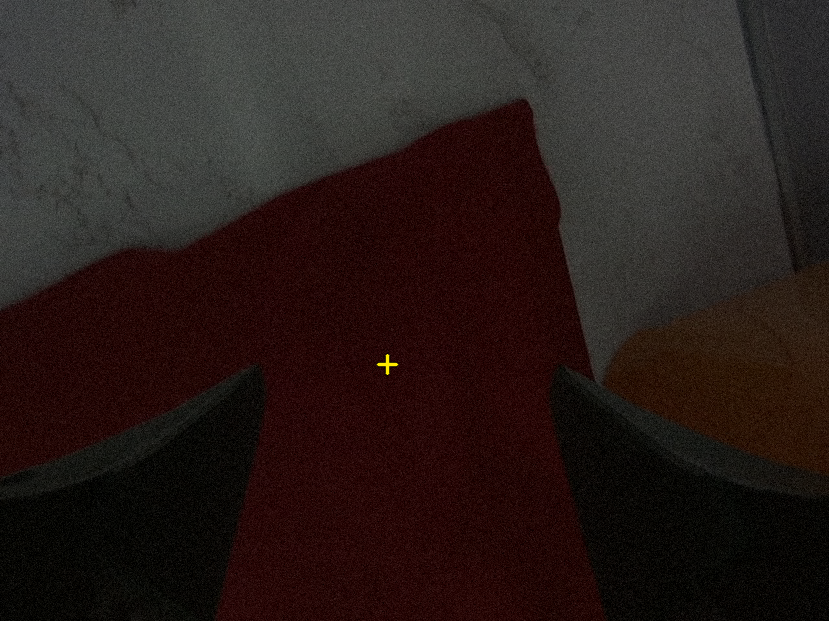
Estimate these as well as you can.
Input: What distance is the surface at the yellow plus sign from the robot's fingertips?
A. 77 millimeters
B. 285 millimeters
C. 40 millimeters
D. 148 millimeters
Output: D
